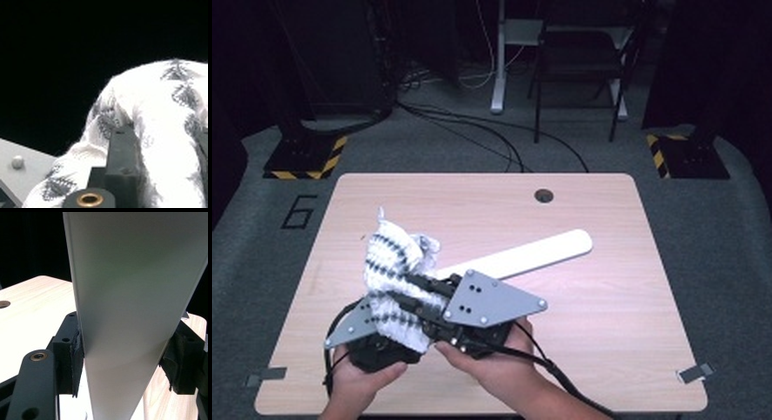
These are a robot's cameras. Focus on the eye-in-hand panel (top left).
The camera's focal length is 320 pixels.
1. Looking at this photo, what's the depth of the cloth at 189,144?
86 mm.
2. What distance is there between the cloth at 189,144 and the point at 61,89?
1124 mm.
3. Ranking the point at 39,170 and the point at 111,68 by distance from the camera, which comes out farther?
The point at 111,68.
